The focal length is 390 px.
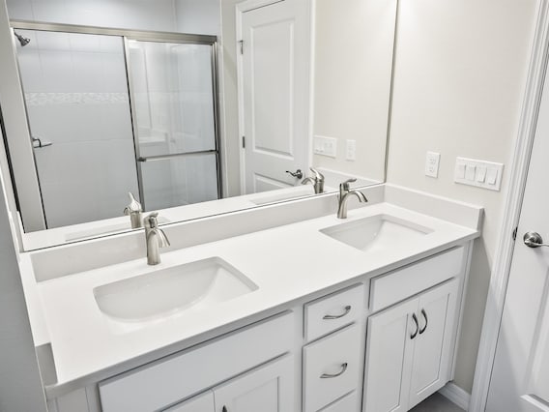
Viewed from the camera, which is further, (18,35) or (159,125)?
(159,125)

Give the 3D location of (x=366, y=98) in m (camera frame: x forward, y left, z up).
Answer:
(2.02, -0.48, 0.55)

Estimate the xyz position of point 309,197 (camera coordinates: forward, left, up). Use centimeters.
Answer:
(192, -17, 4)

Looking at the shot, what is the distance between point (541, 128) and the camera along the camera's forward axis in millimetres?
1470

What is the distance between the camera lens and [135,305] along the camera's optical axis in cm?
130

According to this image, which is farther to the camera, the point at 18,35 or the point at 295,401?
the point at 295,401

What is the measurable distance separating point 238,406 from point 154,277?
0.50 meters

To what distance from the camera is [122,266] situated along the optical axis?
54.8 inches

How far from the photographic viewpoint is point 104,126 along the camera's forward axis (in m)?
1.23

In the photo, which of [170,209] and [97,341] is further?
[170,209]

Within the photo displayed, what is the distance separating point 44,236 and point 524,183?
177cm

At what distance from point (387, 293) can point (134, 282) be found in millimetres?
907

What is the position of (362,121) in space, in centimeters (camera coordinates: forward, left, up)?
(205, -46, 44)

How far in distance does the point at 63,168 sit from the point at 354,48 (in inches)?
58.0

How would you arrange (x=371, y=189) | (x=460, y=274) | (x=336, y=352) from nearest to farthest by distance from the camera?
1. (x=336, y=352)
2. (x=460, y=274)
3. (x=371, y=189)

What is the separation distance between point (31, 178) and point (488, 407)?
210 cm

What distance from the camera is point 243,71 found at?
152 centimetres

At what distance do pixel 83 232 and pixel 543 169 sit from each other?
5.54 ft

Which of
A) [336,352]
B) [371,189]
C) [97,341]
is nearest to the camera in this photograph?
[97,341]

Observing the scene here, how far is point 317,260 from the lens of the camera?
144 centimetres

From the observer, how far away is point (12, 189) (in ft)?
3.86

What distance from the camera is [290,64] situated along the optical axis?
68.2 inches

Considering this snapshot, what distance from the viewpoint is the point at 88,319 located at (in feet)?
3.52
